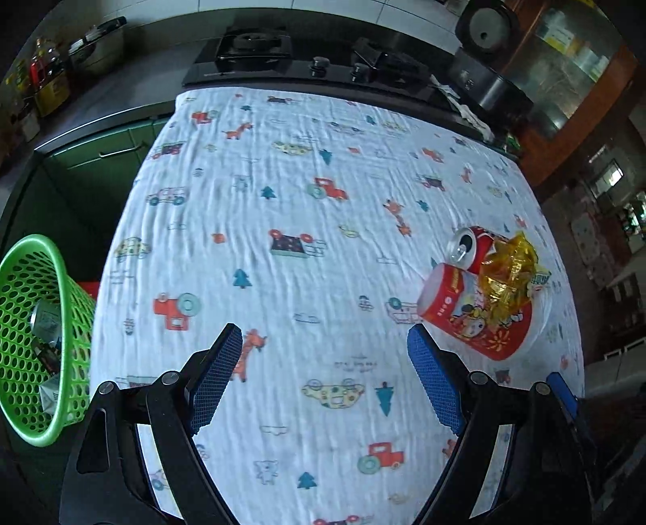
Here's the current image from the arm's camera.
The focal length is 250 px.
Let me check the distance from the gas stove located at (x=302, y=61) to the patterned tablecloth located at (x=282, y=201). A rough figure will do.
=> 52 centimetres.
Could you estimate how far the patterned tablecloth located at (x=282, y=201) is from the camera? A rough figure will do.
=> 26 centimetres.
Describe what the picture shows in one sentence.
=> A black gripper with blue pads reaches over a white patterned cloth in a kitchen, with a red cup, a can and a shiny yellow wrapper on the right and a green basket on the left.
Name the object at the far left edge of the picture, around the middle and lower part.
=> A green perforated plastic basket
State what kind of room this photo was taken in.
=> A kitchen
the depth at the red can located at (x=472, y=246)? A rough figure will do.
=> 22 centimetres.
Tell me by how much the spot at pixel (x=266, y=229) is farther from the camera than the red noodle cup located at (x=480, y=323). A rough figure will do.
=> 6 centimetres.
